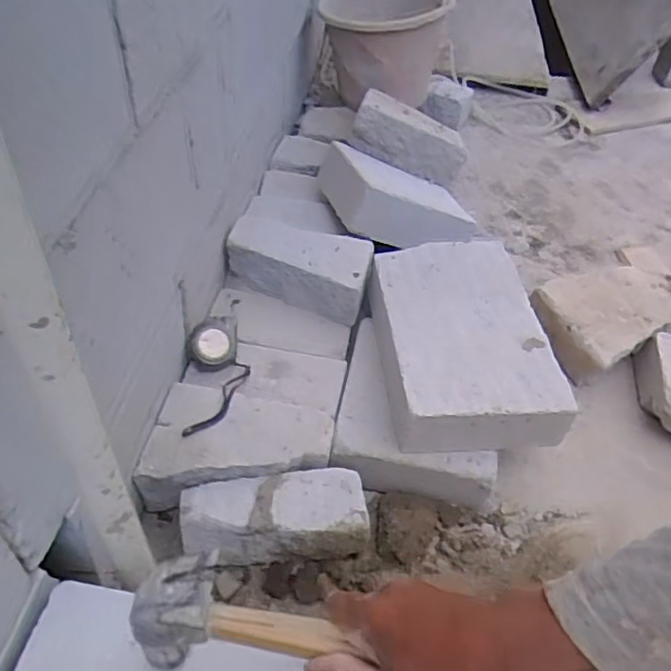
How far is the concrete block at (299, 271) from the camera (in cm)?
88.2
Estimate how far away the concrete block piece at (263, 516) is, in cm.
67.3
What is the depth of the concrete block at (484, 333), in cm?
79.6
